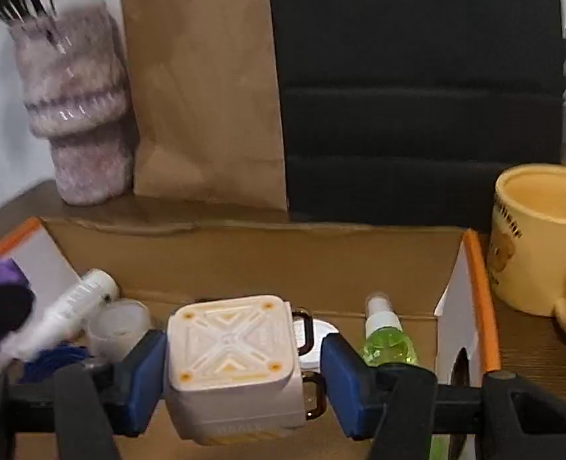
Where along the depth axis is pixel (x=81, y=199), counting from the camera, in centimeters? ~58.6 centimeters
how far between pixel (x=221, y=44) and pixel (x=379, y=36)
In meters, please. ~0.174 meters
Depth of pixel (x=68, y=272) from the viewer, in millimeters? ~384 millimeters
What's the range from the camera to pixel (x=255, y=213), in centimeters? ~50.8 centimeters
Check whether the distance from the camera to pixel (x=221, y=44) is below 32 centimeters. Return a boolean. false
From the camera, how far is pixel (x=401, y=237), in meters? ~0.305 meters
